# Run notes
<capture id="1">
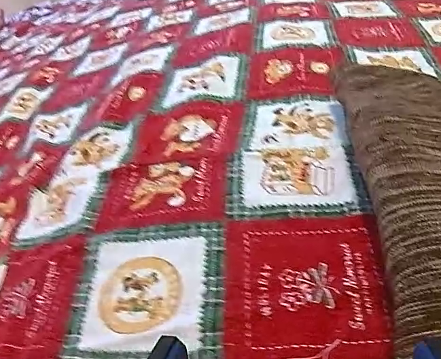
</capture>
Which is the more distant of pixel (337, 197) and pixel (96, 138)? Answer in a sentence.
Pixel (96, 138), it's more distant.
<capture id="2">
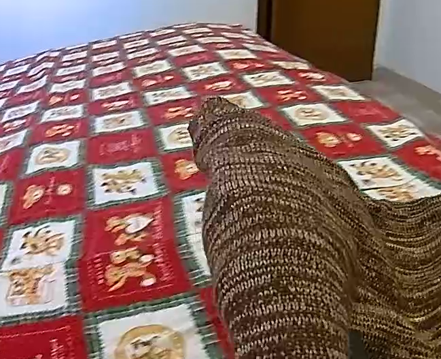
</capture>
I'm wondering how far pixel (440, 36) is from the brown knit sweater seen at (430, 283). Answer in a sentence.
It comes to 2525 millimetres.
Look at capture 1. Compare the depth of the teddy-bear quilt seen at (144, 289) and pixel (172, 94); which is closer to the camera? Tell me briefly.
Going with the teddy-bear quilt seen at (144, 289).
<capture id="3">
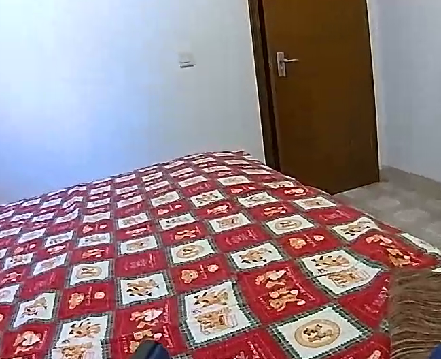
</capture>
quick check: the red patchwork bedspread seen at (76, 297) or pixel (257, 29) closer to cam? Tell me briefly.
Closer: the red patchwork bedspread seen at (76, 297)
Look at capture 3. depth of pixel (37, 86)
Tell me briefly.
Approximately 2216 millimetres.
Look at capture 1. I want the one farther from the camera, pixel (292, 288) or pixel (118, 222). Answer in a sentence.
The more distant is pixel (118, 222).
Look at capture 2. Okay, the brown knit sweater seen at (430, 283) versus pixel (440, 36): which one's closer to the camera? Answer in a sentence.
The brown knit sweater seen at (430, 283) is closest.
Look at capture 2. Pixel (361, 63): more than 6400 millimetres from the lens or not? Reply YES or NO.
NO
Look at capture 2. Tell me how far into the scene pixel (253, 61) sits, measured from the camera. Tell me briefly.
Maybe 886 millimetres.
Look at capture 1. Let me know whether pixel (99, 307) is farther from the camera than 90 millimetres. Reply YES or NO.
YES
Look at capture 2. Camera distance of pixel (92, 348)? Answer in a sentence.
That's 282 millimetres.
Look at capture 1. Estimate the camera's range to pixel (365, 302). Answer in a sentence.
It's 190 millimetres away.
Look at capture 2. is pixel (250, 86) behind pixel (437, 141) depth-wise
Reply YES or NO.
YES
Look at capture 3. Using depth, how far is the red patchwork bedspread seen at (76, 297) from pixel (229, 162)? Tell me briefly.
Around 838 millimetres.
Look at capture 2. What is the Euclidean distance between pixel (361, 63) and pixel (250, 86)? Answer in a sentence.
That's roughly 2221 millimetres.
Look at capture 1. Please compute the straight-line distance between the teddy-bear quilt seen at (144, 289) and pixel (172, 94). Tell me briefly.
Approximately 235 millimetres.
